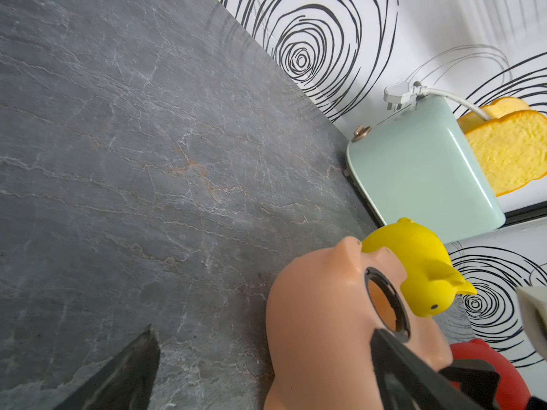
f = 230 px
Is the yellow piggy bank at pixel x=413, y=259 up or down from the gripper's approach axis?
down
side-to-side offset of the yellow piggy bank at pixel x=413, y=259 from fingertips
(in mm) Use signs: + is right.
175
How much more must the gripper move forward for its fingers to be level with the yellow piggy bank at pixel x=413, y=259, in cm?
15.0
